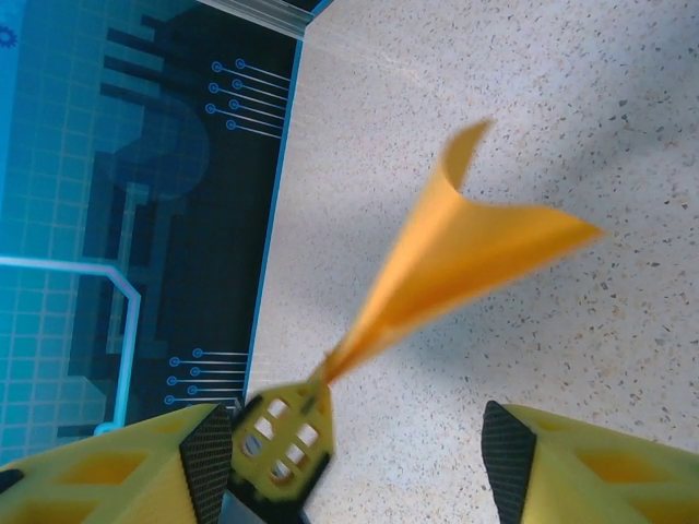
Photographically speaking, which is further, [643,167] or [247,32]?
[247,32]

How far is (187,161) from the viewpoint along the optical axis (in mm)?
755

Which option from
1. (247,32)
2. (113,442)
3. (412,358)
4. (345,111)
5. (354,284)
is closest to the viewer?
(113,442)

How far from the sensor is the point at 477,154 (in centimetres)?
34.1

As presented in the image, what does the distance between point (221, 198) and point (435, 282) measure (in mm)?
681

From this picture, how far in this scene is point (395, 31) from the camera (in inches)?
18.78

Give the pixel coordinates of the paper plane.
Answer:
[459, 251]

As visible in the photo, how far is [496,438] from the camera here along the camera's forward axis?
0.086 meters

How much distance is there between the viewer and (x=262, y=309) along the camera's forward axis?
0.772 meters

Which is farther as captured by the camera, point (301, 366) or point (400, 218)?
point (301, 366)

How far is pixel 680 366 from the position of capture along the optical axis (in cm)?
20.4

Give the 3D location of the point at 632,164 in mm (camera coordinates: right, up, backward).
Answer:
(156, 57, -235)

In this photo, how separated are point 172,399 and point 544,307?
731 millimetres

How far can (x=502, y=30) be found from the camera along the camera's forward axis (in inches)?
13.05

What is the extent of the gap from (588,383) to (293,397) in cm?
16.7

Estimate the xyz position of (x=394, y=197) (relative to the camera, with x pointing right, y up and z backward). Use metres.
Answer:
(0.045, 0.071, -0.440)

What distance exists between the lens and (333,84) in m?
0.613
